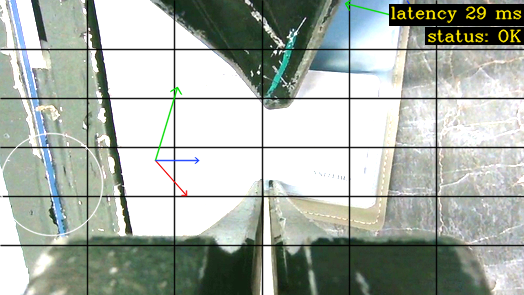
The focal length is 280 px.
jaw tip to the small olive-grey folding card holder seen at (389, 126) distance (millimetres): 68
